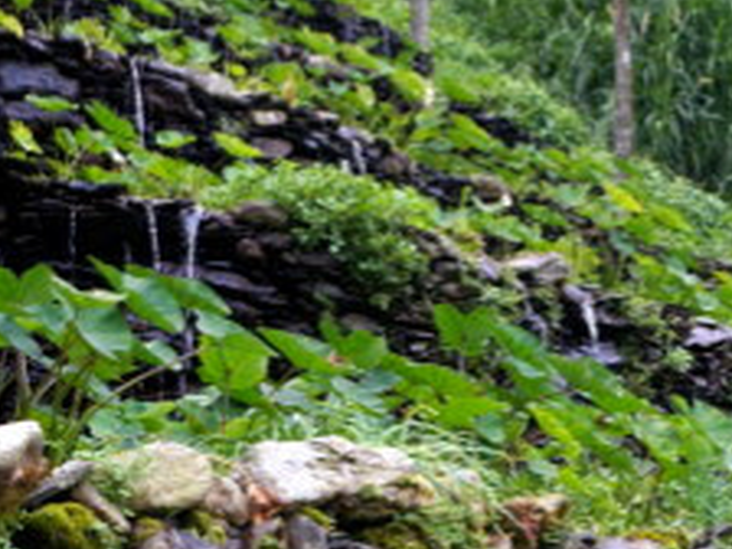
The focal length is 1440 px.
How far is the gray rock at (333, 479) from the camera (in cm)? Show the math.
Opposite edges: (239, 480), (424, 475)
True size ≈ 30.4 cm
Apparent size = √((424 - 239)² + (480 - 475)²) = 185 px
Distance from the camera = focal length × true size / apparent size = 1440 × 30.4 / 185 = 236.6 cm
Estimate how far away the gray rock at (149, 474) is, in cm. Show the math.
Opposite edges: (93, 479), (220, 479)
True size ≈ 18.2 cm
Apparent size = 220 - 93 = 127 px
Distance from the camera = focal length × true size / apparent size = 1440 × 18.2 / 127 = 206.4 cm
